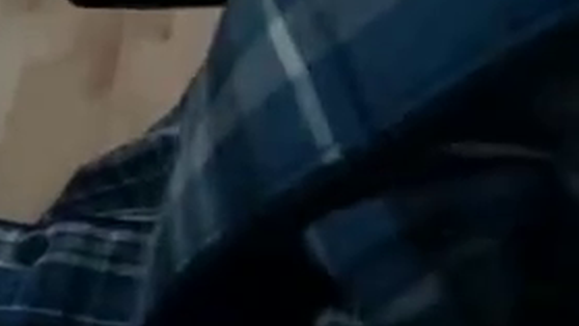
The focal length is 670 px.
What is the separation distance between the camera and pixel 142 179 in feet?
1.32

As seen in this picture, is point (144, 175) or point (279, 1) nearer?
point (279, 1)

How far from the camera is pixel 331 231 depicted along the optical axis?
0.08 metres

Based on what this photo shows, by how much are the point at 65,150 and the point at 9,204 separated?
0.05 metres

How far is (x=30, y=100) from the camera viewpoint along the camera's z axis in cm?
51.6

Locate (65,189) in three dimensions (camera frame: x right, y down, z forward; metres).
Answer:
(-0.134, 0.016, 0.415)

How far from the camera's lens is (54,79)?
0.52m

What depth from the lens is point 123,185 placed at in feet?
1.33

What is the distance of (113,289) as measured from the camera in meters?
0.36

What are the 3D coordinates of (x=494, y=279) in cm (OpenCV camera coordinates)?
(2.4, 1.3, 7.7)

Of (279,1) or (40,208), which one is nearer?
(279,1)

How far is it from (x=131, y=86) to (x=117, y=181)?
0.11m

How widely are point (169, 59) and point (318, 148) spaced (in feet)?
1.44

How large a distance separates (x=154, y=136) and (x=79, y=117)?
0.366 feet

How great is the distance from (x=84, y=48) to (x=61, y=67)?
0.074ft

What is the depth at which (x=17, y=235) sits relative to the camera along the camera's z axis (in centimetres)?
39.2

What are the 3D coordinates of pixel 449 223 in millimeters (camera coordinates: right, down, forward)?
(19, 7, 79)

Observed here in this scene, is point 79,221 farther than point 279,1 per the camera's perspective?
Yes

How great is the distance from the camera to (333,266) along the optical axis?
79 mm

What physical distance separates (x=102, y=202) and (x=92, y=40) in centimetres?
18.4

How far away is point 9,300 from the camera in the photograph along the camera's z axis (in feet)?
1.18
